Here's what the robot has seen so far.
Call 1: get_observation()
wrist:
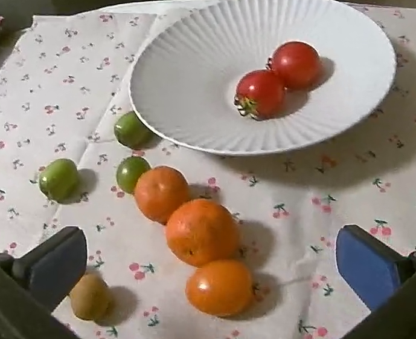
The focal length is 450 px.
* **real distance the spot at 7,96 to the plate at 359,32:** 37.0 centimetres
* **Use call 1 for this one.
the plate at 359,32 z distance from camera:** 35.0 centimetres
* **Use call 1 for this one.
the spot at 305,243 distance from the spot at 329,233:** 1.8 centimetres
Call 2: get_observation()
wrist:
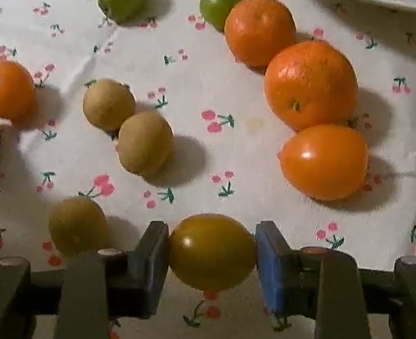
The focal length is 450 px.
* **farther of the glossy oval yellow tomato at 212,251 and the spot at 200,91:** the spot at 200,91
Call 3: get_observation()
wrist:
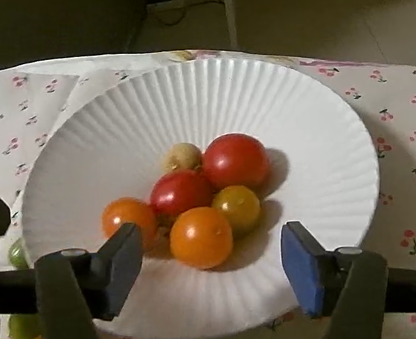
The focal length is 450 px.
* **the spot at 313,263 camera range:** 10.4 centimetres
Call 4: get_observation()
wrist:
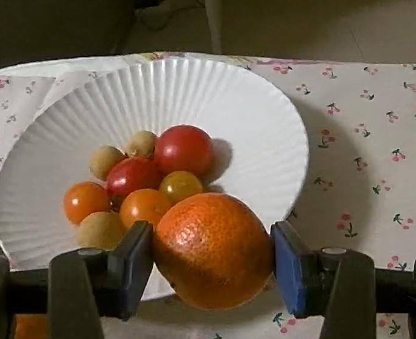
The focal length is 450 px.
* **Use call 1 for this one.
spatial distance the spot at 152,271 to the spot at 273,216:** 8.7 centimetres
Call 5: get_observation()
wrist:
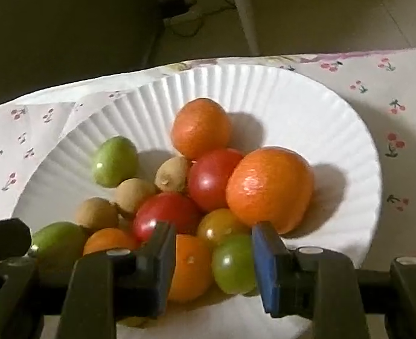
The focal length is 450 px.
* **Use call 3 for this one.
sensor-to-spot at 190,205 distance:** 25.1 centimetres
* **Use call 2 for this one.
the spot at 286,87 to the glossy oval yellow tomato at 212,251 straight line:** 9.0 centimetres
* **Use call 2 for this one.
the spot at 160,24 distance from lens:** 26.1 centimetres
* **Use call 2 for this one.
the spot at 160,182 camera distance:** 20.7 centimetres
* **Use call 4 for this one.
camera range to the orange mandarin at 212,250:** 12.8 centimetres
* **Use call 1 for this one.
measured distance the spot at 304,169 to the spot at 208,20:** 18.1 centimetres
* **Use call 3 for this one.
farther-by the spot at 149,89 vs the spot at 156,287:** 9.5 centimetres
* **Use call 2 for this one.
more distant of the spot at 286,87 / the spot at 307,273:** the spot at 286,87
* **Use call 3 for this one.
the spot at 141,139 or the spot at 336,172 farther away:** the spot at 141,139
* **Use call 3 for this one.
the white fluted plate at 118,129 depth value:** 31.2 centimetres
